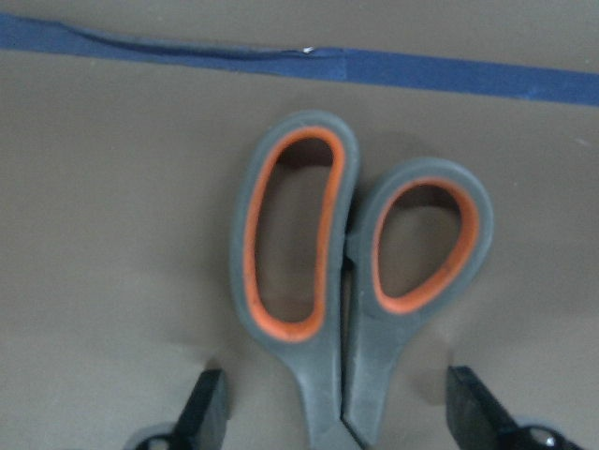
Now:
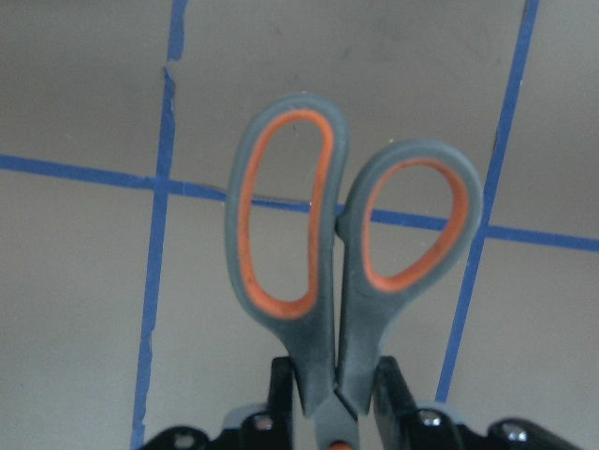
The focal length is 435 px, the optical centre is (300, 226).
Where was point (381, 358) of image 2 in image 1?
on the gripper
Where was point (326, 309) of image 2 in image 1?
moved
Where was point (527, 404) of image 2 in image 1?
out of view
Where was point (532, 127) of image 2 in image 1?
out of view
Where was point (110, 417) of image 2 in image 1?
out of view
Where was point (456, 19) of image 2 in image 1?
out of view
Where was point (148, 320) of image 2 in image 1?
out of view
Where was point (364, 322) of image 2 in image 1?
moved
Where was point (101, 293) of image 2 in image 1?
out of view
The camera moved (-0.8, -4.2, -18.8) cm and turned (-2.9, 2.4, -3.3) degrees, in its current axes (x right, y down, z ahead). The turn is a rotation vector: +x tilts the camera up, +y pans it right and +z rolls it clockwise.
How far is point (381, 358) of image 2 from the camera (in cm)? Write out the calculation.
Match in image 1: it moves with the camera, so can't triangulate
Estimated depth ≈ 15.7 cm
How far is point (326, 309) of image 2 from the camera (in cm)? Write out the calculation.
Match in image 1: it moved, so can't triangulate
Estimated depth ≈ 13.8 cm
